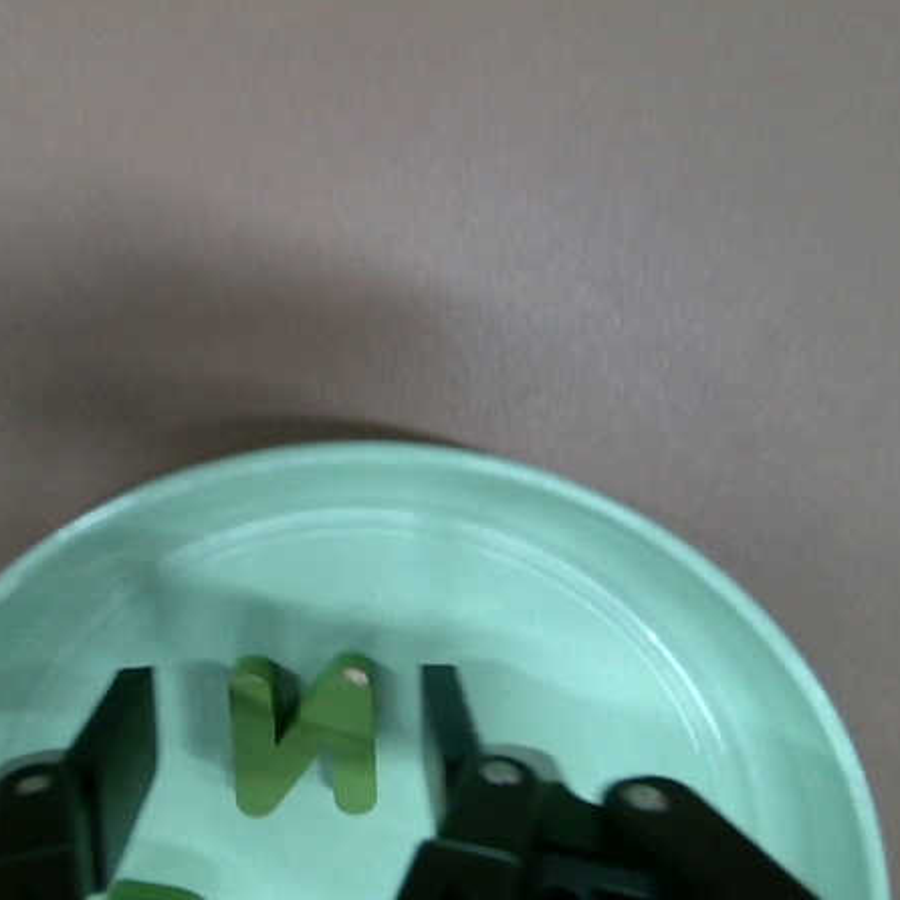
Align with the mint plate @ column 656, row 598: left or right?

right

